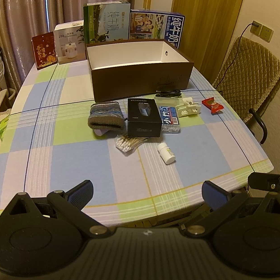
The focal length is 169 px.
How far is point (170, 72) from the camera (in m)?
0.487
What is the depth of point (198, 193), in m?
0.345
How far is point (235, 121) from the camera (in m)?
0.507
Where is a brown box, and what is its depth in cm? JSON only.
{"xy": [141, 84], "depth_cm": 49.9}
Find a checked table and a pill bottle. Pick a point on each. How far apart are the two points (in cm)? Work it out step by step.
Checked table: pixel (62, 156), depth ≈ 37.1 cm
Pill bottle: pixel (167, 153), depth ≈ 38.7 cm
Offset across the image ≈ 25.4 cm
Depth offset = 38.7 − 37.1 = 1.6 cm
Distance = √(offset across the image² + depth offset²) = √(25.4² + 1.6²) = 25.5 cm
